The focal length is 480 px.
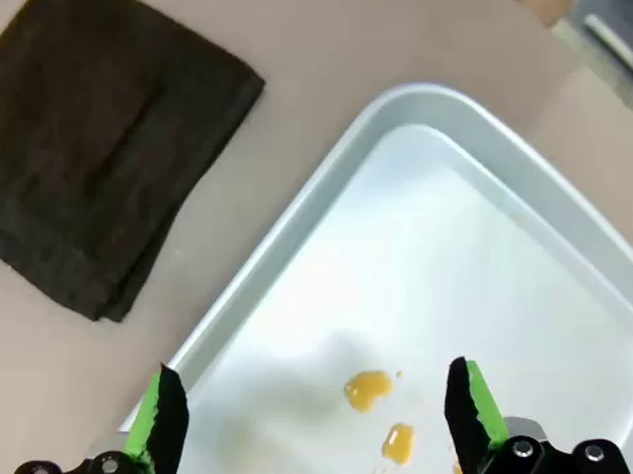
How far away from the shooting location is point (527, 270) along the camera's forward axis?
0.278m

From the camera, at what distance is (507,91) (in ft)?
0.976

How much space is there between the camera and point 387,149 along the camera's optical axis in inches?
10.65

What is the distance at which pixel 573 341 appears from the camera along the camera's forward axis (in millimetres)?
277

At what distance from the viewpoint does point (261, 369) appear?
0.241 meters

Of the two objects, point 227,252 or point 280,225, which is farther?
point 227,252

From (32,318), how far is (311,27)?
0.233m

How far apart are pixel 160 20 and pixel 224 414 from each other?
22.4 centimetres

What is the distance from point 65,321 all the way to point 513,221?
0.858ft

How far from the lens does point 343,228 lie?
261 mm

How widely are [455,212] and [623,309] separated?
0.146m

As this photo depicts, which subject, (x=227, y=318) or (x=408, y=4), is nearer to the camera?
(x=227, y=318)

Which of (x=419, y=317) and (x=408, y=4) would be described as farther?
(x=408, y=4)

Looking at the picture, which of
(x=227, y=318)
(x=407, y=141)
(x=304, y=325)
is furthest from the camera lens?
(x=407, y=141)

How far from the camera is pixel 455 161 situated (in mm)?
279

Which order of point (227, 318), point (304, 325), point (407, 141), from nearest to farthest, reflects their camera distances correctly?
point (227, 318), point (304, 325), point (407, 141)

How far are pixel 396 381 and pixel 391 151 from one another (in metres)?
0.128

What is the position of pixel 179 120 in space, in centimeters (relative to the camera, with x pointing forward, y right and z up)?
(25.0, -7.3, 6.3)

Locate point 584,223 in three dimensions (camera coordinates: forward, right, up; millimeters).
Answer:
(272, 167, 8)

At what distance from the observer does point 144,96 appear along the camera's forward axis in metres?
0.250

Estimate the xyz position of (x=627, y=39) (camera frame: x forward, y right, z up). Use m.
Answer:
(1.250, 1.001, 0.626)

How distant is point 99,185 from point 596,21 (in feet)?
4.794

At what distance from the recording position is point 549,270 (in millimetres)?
281
